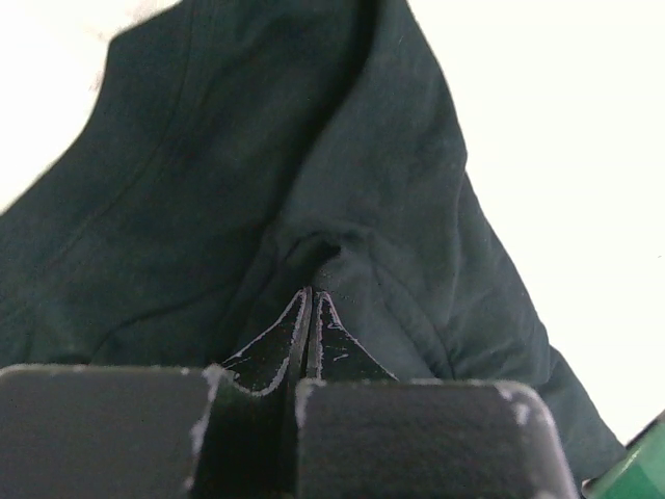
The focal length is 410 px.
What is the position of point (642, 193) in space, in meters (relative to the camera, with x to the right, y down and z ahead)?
(0.219, -0.041, 0.282)

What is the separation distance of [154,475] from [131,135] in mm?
127

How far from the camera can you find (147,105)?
12.8 cm

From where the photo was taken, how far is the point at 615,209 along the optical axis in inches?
10.90

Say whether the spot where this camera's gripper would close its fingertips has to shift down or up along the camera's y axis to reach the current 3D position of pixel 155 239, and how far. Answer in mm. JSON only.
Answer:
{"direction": "up", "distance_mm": 22}

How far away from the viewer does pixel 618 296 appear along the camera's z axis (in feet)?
1.12

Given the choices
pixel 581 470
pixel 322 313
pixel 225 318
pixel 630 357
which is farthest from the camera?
pixel 581 470

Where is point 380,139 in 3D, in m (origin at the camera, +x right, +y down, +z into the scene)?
(0.019, -0.043, 0.156)

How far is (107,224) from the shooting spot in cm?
13.7

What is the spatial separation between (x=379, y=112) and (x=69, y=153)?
0.347ft

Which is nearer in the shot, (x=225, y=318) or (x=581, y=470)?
(x=225, y=318)

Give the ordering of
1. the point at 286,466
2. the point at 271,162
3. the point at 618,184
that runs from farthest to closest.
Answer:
the point at 618,184
the point at 271,162
the point at 286,466

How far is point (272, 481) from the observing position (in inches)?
2.65

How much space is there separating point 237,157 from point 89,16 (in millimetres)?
57

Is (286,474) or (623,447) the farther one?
(623,447)

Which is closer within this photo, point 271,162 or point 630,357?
point 271,162

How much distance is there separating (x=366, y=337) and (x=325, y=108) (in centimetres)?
10.6

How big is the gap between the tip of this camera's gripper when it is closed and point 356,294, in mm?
35

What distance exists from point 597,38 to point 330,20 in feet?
0.49

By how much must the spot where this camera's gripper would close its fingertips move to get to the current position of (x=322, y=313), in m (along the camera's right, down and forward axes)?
(0.004, 0.000, -0.032)

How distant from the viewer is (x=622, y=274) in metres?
0.33

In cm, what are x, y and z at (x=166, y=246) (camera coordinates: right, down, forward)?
(-6.0, -0.2, 14.7)

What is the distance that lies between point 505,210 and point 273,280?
5.64 inches

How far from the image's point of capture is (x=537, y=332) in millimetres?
253

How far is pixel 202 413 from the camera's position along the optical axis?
1.37 inches

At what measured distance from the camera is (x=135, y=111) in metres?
0.13

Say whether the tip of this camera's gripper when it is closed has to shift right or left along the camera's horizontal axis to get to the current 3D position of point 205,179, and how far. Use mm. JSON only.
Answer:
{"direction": "left", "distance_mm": 38}
